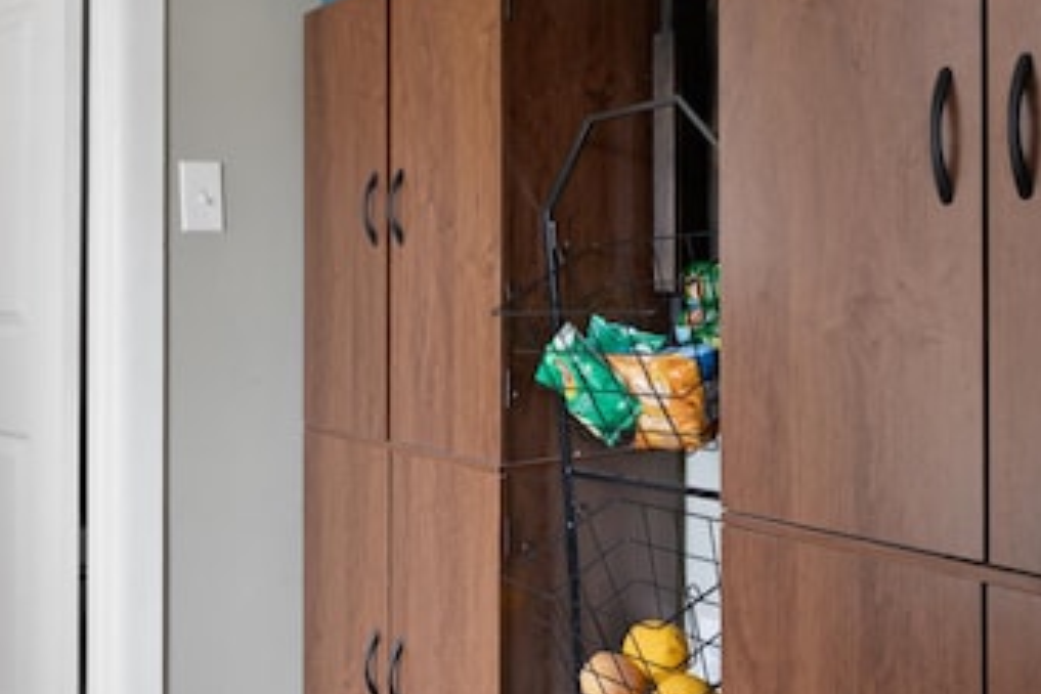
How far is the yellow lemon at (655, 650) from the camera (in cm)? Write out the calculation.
Opposite edges: (621, 650), (690, 650)
Physical span ≈ 9.7 cm
Apparent span = 690 − 621 = 69 px
Focal length ≈ 1050 px
Distance = focal length × physical span ÷ apparent span = 1050 × 9.7 ÷ 69 = 147.6 cm
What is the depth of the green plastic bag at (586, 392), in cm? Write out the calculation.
Opposite edges: (546, 342), (633, 433)
Physical span ≈ 17.1 cm
Apparent span = √((633 − 546)² + (433 − 342)²) = 126 px
Distance = focal length × physical span ÷ apparent span = 1050 × 17.1 ÷ 126 = 142.5 cm
